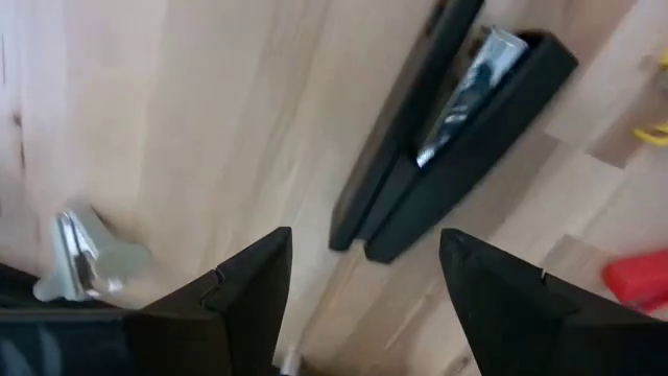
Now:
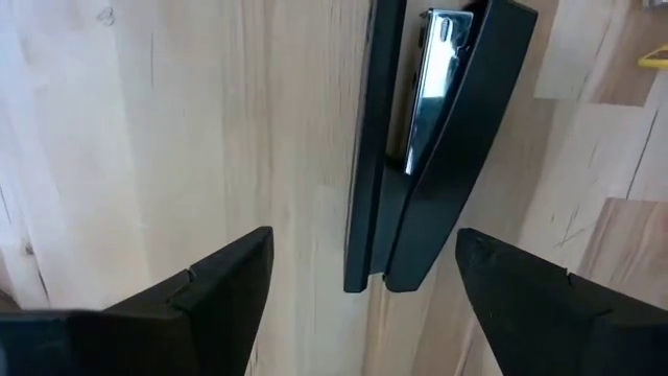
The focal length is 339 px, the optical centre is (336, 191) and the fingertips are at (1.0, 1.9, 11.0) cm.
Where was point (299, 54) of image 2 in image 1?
[356, 20]
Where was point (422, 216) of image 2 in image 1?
[418, 203]
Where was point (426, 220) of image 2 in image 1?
[419, 208]
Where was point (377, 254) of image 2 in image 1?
[368, 224]
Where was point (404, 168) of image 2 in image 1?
[416, 159]
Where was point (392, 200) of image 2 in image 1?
[398, 182]
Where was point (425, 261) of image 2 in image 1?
[403, 242]
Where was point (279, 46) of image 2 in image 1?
[341, 6]
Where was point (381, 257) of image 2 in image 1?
[370, 228]
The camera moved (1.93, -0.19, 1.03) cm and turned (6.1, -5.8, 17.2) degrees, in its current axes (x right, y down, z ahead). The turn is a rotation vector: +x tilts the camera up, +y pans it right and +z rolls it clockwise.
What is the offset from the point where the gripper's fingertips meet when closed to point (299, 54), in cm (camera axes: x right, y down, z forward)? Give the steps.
In image 1: (356, 20)
Lens distortion: small
Without the rotation = (356, 20) rotated by (-6.1, 5.8, -17.2) degrees = (344, 59)
Disparity in x = 344 - 299 = 45 px
Pixels from centre = 344 - 336 = 8 px
Depth = (focal length * move right - pixels from centre * move ahead) / disparity = (339 * 1.93 - 8 * 1.03) / 45 = (654.27 - 8.24) / 45 = 646.03 / 45 = 14.4 cm
Right of the camera = (x - centre x) * depth / focal length = (299 - 336) * 14.4 / 339 = -1.6 cm
Down from the camera = (y - centre y) * depth / focal length = (54 - 191) * 14.4 / 339 = -5.8 cm
Offset = (right, down, depth) - fingertips = (-1.6, -5.8, 14.4) - (1.0, 1.9, 11.0) = (-2.6, -7.7, 3.4) cm
Between the fingers? no
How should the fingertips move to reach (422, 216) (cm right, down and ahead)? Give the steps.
In image 1: (418, 203)
Lens distortion: small
Without the rotation = (418, 203) rotated by (-6.1, 5.8, -17.2) degrees = (461, 209)
Disparity in x = 461 - 422 = 39 px
Pixels from centre = 461 - 336 = 125 px
Depth = (focal length * move right - pixels from centre * move ahead) / disparity = (339 * 1.93 - 125 * 1.03) / 39 = (654.27 - 128.75) / 39 = 525.52 / 39 = 13.5 cm
Right of the camera = (x - centre x) * depth / focal length = (422 - 336) * 13.5 / 339 = 3.4 cm
Down from the camera = (y - centre y) * depth / focal length = (216 - 191) * 13.5 / 339 = 1.0 cm
Offset = (right, down, depth) - fingertips = (3.4, 1.0, 13.5) - (1.0, 1.9, 11.0) = (2.4, -0.9, 2.5) cm
Between the fingers? no
